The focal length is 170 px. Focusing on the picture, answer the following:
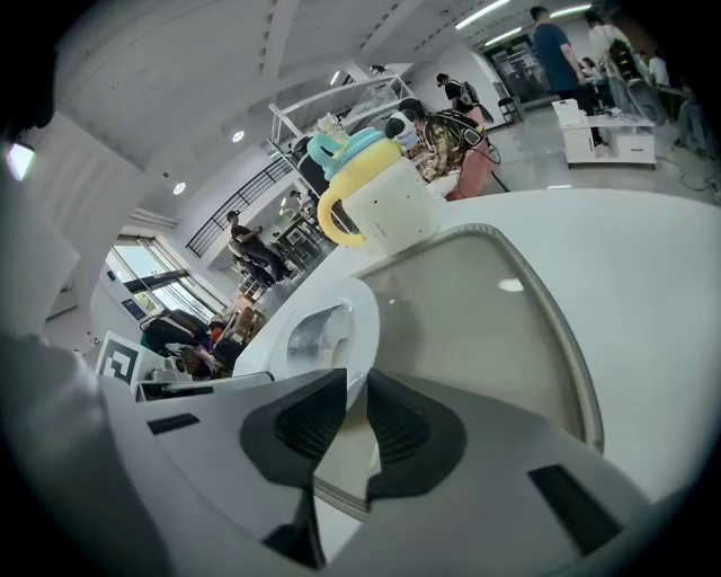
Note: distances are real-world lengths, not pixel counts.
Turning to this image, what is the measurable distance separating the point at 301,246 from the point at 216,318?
207.7 centimetres

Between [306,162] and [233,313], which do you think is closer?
[306,162]

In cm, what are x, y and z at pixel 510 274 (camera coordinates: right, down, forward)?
(11.9, -0.9, 10.9)

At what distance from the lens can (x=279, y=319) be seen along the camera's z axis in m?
0.41

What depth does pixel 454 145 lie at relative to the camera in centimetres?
99.7

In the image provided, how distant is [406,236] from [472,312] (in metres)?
0.13

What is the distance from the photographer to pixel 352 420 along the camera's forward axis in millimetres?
122

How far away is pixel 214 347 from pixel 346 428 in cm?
265.2

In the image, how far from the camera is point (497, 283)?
113 millimetres

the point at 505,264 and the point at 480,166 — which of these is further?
the point at 480,166

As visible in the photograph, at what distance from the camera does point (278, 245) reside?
3.08m

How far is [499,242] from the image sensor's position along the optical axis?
0.439 ft

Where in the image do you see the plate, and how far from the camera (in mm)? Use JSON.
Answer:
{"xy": [350, 299], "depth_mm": 154}

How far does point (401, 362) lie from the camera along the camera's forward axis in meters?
0.13

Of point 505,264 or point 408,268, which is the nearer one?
point 505,264

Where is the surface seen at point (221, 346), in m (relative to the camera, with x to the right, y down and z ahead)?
(-1.842, 0.809, 1.830)

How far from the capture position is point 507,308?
0.10 metres

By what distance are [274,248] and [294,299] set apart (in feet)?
10.41
